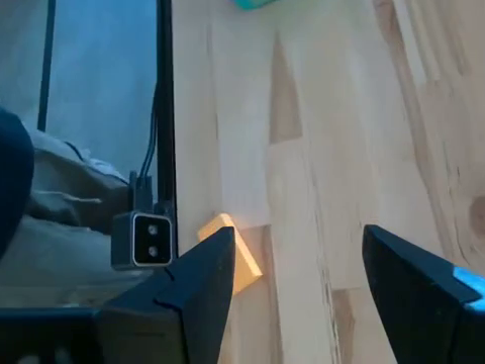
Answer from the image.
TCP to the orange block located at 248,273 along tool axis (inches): 5.1
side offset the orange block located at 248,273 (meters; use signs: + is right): -0.029
